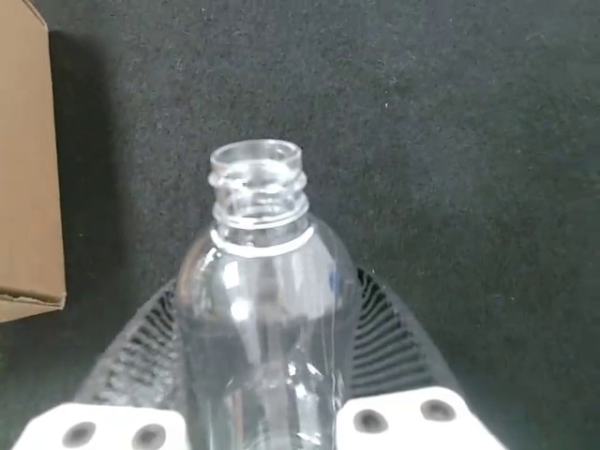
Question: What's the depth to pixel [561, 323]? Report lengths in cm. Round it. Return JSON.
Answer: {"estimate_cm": 16}

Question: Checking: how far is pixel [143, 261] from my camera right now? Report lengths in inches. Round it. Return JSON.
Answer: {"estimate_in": 7}

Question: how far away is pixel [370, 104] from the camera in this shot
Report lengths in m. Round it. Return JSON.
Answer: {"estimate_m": 0.20}

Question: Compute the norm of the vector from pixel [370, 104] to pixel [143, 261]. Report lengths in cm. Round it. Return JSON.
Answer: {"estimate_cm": 12}

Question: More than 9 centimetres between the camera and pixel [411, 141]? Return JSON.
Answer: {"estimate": true}

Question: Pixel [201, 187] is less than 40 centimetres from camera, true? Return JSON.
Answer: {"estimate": true}

